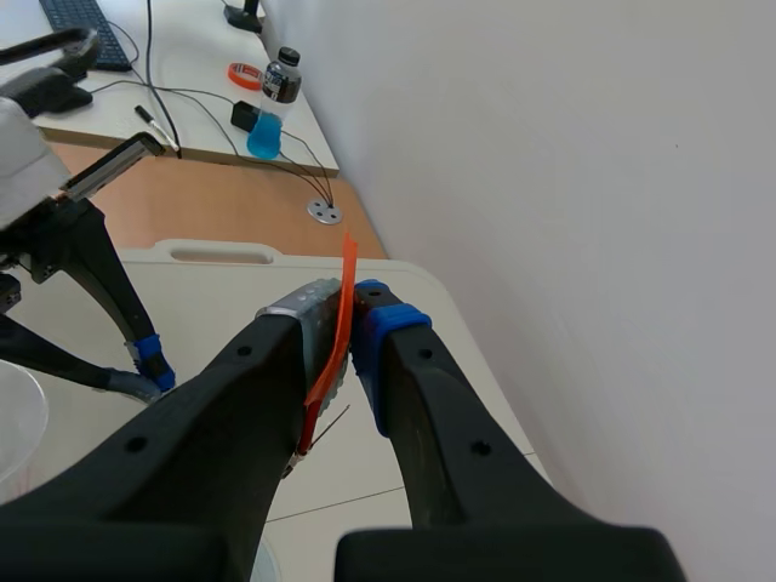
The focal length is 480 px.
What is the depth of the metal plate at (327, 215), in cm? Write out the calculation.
Physical size ~ 7.3 cm
Edges: (307, 205), (340, 219)
Size in pixels = sqrt((340 - 307)**2 + (219 - 205)**2) = 36 px
Distance = focal length * physical size / size in pixels = 480 * 7.3 / 36 = 97.3 cm
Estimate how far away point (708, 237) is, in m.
0.480
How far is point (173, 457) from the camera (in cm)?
6.2
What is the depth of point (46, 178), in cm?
13.4
